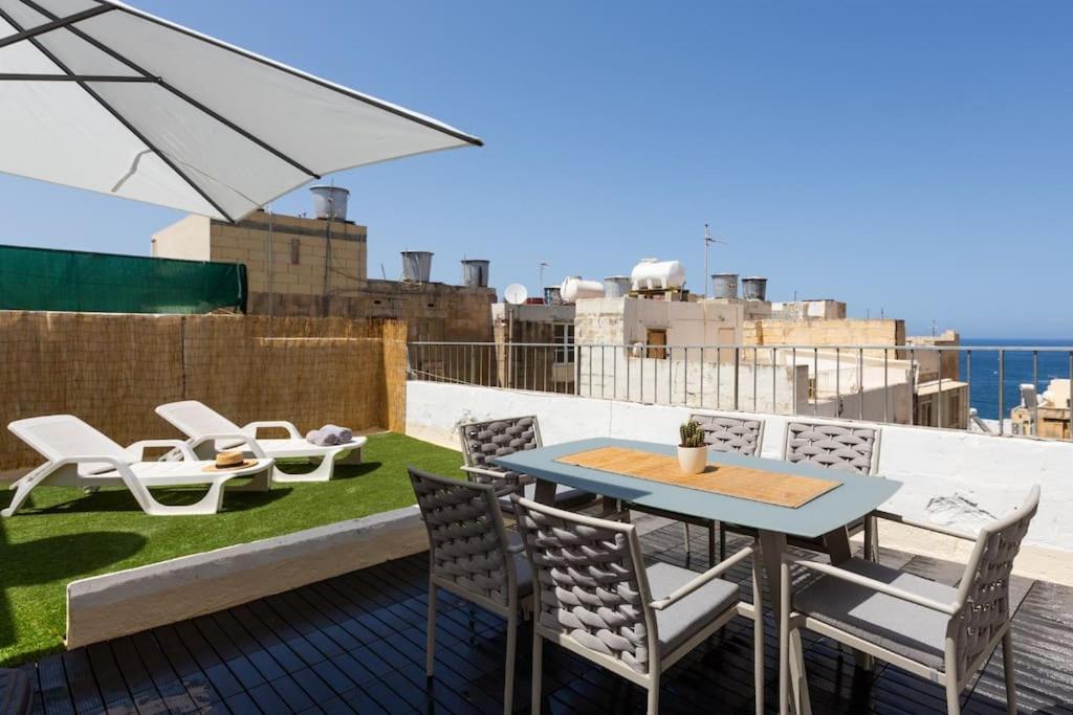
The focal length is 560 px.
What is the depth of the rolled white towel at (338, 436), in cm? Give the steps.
Endpoints: (320, 432), (351, 430)
Physical size ≈ 33.7 cm
Size in the image = √((351 - 320)² + (432 - 430)²) = 31 px
Distance from the camera = focal length · physical size / size in the image = 560 · 33.7 / 31 = 608.8 cm
